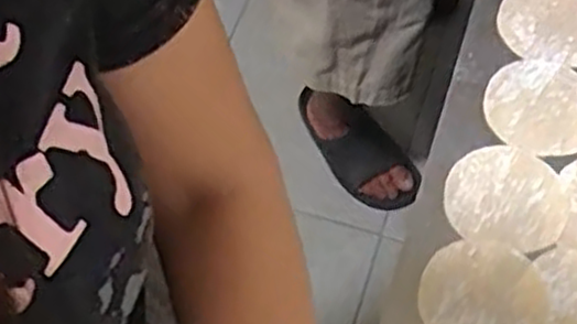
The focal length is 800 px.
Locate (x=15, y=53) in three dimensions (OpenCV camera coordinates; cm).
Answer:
(-6.5, -2.6, 20.0)

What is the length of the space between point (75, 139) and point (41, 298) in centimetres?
4.1

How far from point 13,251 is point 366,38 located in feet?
2.827

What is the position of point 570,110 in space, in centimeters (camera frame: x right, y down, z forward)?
(20.9, -3.8, 58.0)

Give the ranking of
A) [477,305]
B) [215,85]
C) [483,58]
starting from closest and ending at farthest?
1. [215,85]
2. [477,305]
3. [483,58]

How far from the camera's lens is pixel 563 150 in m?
0.565

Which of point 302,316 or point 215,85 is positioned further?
point 302,316

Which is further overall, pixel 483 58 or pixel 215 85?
pixel 483 58

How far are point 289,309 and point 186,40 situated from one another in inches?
5.15

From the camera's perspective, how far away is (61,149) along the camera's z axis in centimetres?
20.9

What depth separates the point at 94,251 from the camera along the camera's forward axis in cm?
22.1

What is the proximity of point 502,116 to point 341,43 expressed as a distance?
0.493 m

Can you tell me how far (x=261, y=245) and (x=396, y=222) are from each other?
1.041 m

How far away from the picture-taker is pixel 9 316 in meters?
0.202

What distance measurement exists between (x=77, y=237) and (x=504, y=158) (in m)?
0.409

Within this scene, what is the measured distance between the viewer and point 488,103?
0.584 meters

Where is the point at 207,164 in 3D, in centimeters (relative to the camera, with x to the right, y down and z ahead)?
(-3.4, 0.1, 34.3)

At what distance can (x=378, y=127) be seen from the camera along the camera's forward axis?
145.8 centimetres

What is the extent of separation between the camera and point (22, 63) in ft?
0.663

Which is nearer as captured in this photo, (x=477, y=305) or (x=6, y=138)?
(x=6, y=138)

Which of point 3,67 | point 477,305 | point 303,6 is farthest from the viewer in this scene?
point 303,6

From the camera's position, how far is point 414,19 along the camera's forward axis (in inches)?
38.48

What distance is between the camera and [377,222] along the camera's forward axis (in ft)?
4.529
